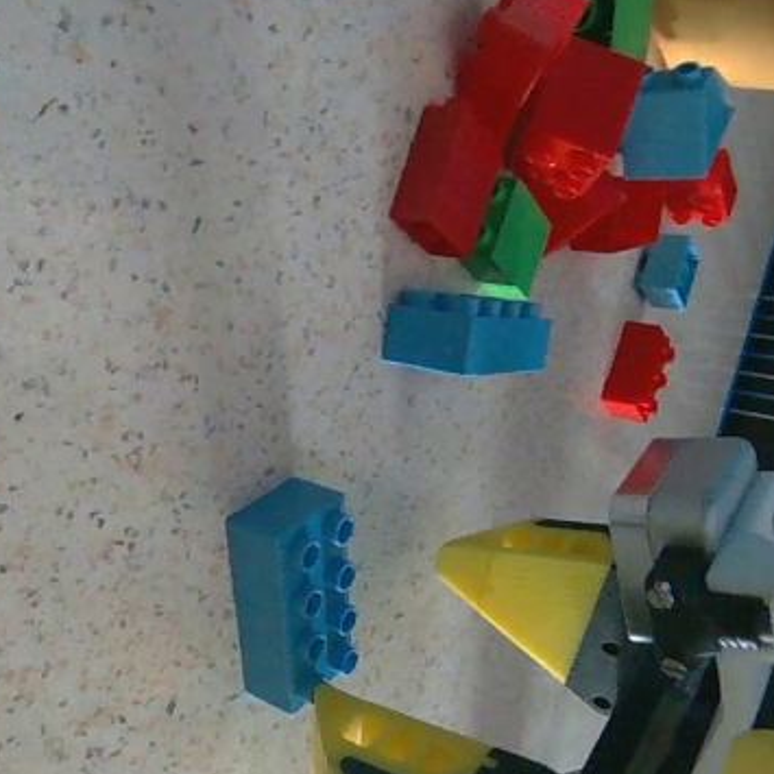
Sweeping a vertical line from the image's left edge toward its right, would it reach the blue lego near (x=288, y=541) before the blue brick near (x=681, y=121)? yes
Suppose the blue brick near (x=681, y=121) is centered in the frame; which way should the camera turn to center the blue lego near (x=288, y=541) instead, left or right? left
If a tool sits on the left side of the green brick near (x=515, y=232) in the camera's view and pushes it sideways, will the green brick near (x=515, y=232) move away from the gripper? yes
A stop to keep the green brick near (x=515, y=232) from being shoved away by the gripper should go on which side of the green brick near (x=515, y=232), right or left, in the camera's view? right
